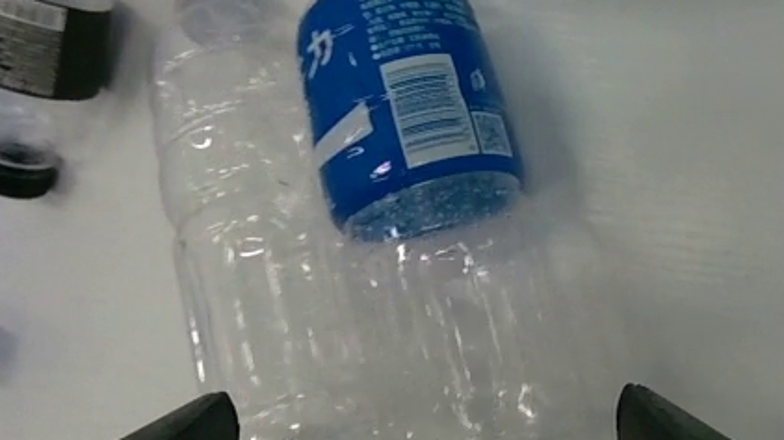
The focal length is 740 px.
Would you need to slide right to line up with the black-labelled bottle located at column 12, row 36? Yes or no? No.
Find: distance between gripper tips and the blue-labelled bottle located at column 413, row 175. No need to be exact. Use a full sentence. The gap from the gripper tips to the blue-labelled bottle located at column 413, row 175 is around 8 centimeters.
remaining fingertip advance to the black-labelled bottle located at column 12, row 36? No need to be exact. Use a full sentence. The remaining forward travel before the fingers are even with the black-labelled bottle located at column 12, row 36 is 20 centimeters.
